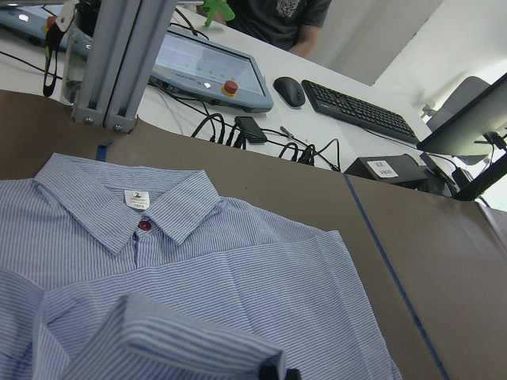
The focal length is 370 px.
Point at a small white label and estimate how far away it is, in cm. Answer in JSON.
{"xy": [136, 199], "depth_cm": 39.1}
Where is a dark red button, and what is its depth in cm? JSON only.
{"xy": [145, 226], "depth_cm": 37.4}
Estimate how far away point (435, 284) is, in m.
0.559
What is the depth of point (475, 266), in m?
0.656
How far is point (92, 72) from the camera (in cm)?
38.3
